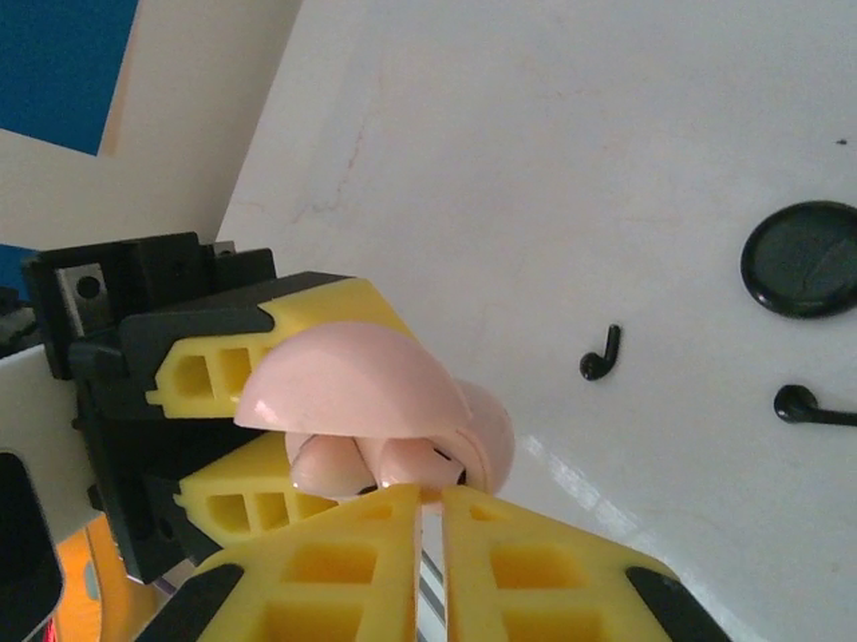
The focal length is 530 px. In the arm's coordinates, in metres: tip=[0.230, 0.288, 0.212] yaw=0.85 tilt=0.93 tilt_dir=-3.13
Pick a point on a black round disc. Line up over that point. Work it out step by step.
Black round disc: pixel (805, 258)
Spot straight below the gripper: (725, 450)
Offset right in the image ≈ 0.041 m
Offset up in the image ≈ 0.080 m
Image right, in the arm's axes = (cos(yaw), sin(yaw)) = (cos(0.85), sin(0.85)) = (0.660, 0.751)
Image up, in the arm's axes = (-sin(yaw), cos(yaw)) = (-0.751, 0.660)
Move = offset right × image right + offset up × image up = 0.041 × (0.660, 0.751) + 0.080 × (-0.751, 0.660) = (-0.033, 0.084) m
Target = tip + move = (0.230, 0.288) + (-0.033, 0.084) = (0.197, 0.372) m
Distance to move = √((-0.033)² + 0.084²) = 0.090 m
Lined up before moving (within 0.02 m)? 0.090 ≥ 0.02, so no
